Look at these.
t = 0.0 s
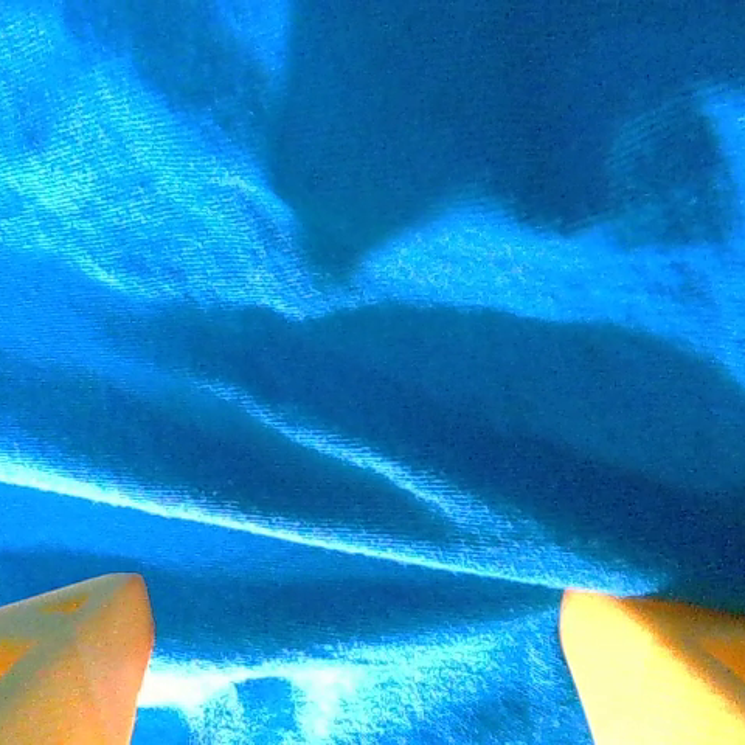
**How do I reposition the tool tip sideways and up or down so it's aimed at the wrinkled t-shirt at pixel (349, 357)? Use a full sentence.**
To center the wrinkled t-shirt at pixel (349, 357) on the tool axis, the gripper moves 2 millimeters to the left and 37 millimeters up.

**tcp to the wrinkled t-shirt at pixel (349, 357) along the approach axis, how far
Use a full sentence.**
The wrinkled t-shirt at pixel (349, 357) lies ahead of the gripper tips, along the gripper axis, by 9 millimeters.

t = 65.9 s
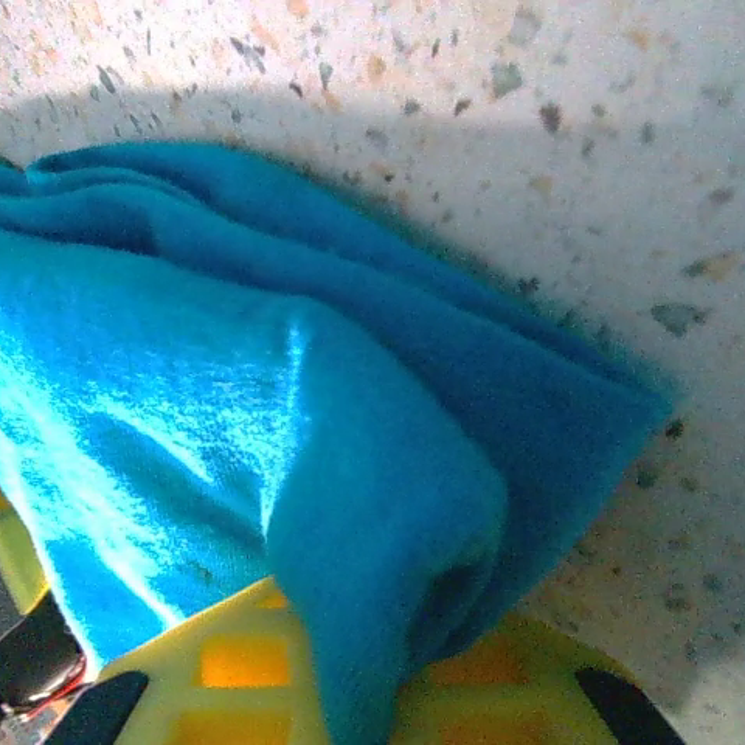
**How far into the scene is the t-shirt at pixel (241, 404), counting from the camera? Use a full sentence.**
The image puts the t-shirt at pixel (241, 404) at a depth of 76 millimeters.

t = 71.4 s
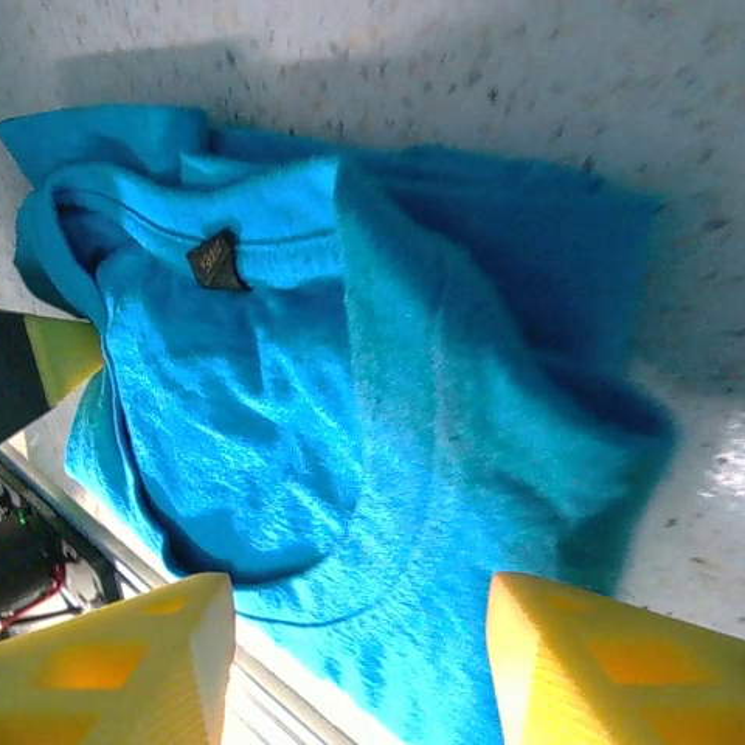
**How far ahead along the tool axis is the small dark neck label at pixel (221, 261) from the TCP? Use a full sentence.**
Projected onto the approach axis, the distance from the fingertips to the small dark neck label at pixel (221, 261) comes to 79 millimeters.

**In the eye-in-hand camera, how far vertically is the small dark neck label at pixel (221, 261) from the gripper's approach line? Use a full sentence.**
According to the wrist camera, the small dark neck label at pixel (221, 261) sits relative to the claw's center line at 32 millimeters up.

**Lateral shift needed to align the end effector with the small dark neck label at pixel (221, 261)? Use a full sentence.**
The side-to-side move that centers the gripper on the small dark neck label at pixel (221, 261) is 34 millimeters to the left.

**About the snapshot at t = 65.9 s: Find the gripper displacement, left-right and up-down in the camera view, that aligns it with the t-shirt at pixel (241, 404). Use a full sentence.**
The horizontal and vertical correction to target the t-shirt at pixel (241, 404) is 15 millimeters to the left and 36 millimeters up.

